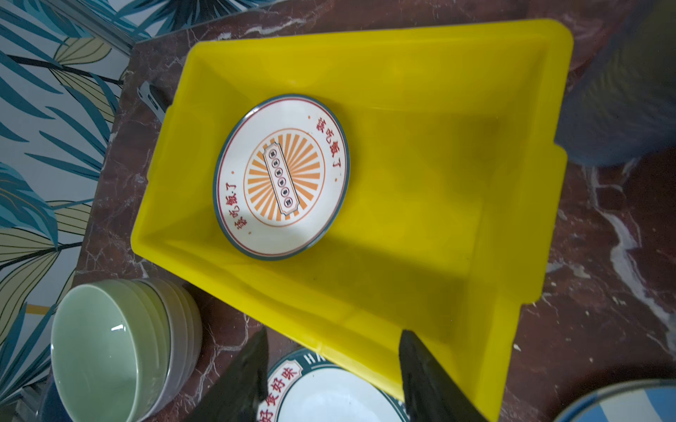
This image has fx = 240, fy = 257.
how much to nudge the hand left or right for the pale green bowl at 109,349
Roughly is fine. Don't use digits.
left by twenty-eight centimetres
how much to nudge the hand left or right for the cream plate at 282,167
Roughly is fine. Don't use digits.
left by six centimetres
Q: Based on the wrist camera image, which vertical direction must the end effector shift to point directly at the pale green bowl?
down
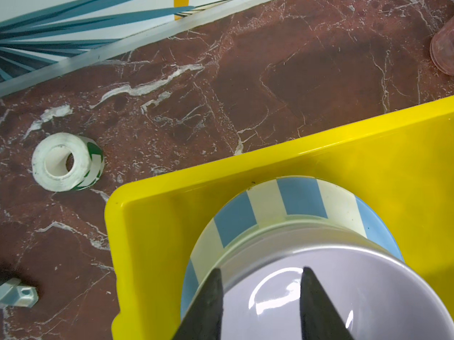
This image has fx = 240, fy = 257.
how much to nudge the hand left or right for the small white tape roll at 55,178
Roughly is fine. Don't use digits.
left by twenty centimetres
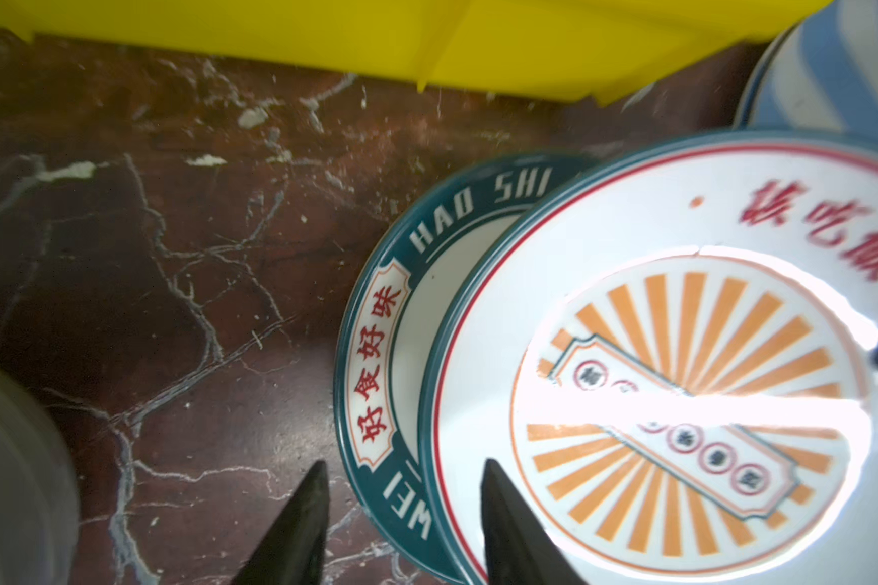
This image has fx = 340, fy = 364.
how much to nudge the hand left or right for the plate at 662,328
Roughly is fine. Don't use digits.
right by ten centimetres
